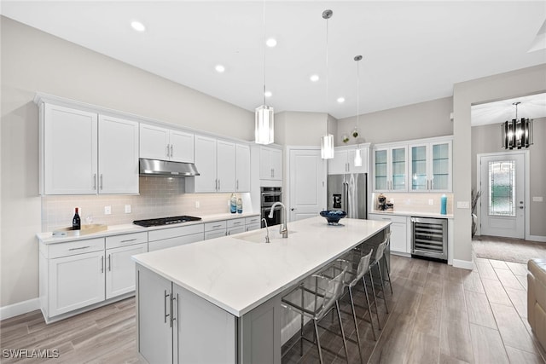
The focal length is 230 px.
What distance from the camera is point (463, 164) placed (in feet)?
13.3

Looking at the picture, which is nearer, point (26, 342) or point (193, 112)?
point (26, 342)

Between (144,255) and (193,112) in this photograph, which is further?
(193,112)

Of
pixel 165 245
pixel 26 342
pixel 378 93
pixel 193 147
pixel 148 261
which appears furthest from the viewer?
pixel 378 93

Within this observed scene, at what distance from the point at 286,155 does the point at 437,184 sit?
3.09 m

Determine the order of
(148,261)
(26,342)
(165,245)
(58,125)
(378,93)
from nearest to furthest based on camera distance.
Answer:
(148,261) → (26,342) → (58,125) → (165,245) → (378,93)

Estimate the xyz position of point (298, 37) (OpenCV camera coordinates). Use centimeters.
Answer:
(30, -175, 283)

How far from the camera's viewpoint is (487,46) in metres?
3.06

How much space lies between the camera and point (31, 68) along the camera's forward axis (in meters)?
2.67

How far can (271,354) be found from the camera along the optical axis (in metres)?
1.26

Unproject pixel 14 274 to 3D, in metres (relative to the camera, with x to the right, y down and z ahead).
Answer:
(-2.80, 1.01, 2.54)

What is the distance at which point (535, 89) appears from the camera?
139 inches

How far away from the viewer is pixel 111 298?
2.79m

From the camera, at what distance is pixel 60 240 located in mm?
2396

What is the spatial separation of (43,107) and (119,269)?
196cm

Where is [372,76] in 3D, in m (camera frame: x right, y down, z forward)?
(1.64, -1.75, 3.88)

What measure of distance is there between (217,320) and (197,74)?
3.64 meters

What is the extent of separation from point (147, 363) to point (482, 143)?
27.8ft

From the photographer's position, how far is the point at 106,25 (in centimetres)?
262

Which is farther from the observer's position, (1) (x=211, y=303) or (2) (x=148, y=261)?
(2) (x=148, y=261)

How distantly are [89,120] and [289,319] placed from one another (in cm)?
308

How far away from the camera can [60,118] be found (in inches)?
101

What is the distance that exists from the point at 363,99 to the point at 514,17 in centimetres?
247
